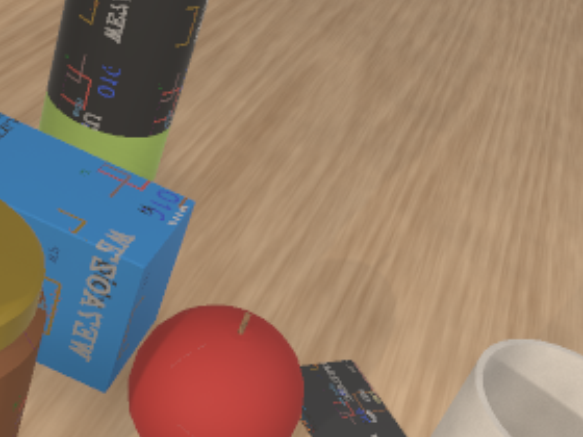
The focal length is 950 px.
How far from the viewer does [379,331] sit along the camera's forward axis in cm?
55.3

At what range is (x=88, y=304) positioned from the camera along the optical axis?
417 mm

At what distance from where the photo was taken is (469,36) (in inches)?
41.09

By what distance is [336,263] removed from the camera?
0.597 m

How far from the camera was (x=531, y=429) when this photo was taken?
1.354ft

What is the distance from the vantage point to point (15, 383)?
11.18 inches
